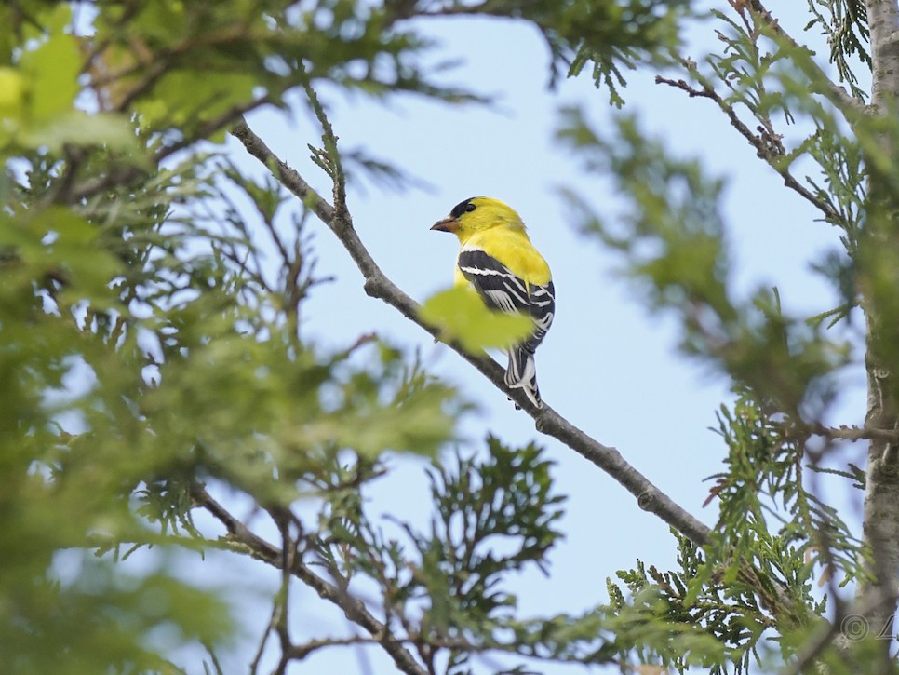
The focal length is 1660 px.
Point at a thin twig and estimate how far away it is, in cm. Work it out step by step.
Position in the image: (756, 144)
Endpoints: (658, 75), (838, 221)
Apparent span = sqrt((838 - 658)^2 + (221 - 75)^2) = 232 px
Physical span: about 14.3 cm
Depth = focal length * physical span / apparent span = 1660 * 14.3 / 232 = 102.3 cm
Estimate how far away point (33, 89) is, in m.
0.65
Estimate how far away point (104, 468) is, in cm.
66.4
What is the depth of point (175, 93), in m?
0.71
